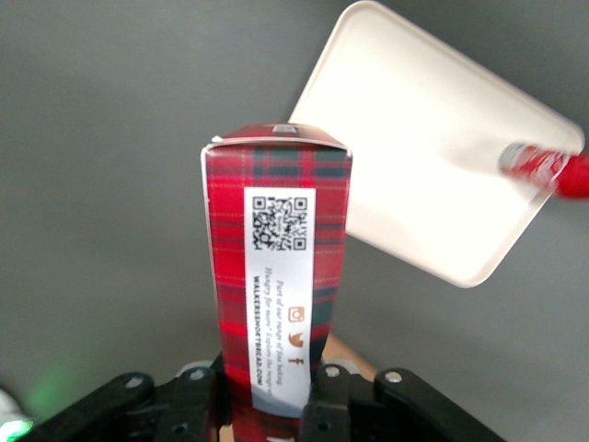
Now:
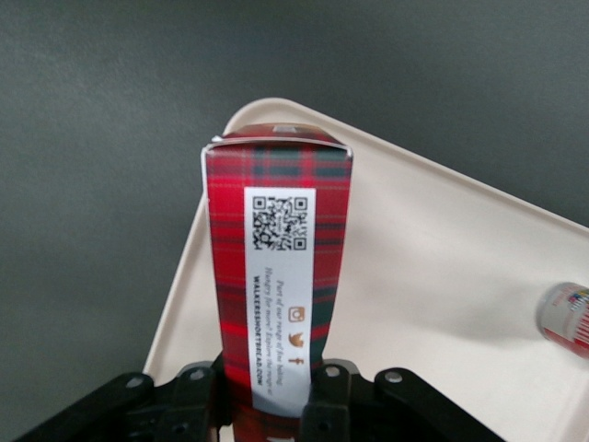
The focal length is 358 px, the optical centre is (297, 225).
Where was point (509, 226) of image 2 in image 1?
[490, 99]
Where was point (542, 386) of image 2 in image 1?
[494, 207]
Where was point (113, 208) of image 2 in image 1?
[272, 55]
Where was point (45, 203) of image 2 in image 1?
[240, 47]
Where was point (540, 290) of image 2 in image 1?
[503, 144]
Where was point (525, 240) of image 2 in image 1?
[499, 110]
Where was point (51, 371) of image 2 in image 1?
hidden
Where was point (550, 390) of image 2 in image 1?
[498, 211]
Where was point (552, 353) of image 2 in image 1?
[504, 187]
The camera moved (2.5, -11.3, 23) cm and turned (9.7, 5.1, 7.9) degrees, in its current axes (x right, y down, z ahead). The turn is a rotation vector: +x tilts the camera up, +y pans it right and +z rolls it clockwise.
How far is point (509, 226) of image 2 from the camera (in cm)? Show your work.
Match in image 1: (490, 99)
Lens distortion: small
With the camera's turn undone = (490, 99) rotated by (-9.7, -5.1, -7.9) degrees = (430, 147)
Parallax in x = 430 - 509 = -79 px
Pixels from centre = 430 - 297 = 133 px
Depth = (focal length * move right - pixels from centre * move ahead) / parallax = (358 * 2.5 - 133 * 23) / (-79) = (895 - 3059) / (-79) = -2164 / (-79) = 27.4 cm
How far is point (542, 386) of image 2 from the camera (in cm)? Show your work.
Match in image 1: (494, 207)
Lens distortion: small
With the camera's turn undone = (494, 207) rotated by (-9.7, -5.1, -7.9) degrees = (454, 243)
Parallax in y = 243 - 386 = -143 px
Pixels from centre = 243 - 225 = 18 px
Depth = (focal length * move down - pixels from centre * move ahead) / parallax = (358 * (-11.3) - 18 * 23) / (-143) = (-4045.4 - 414) / (-143) = -4459.4 / (-143) = 31.2 cm
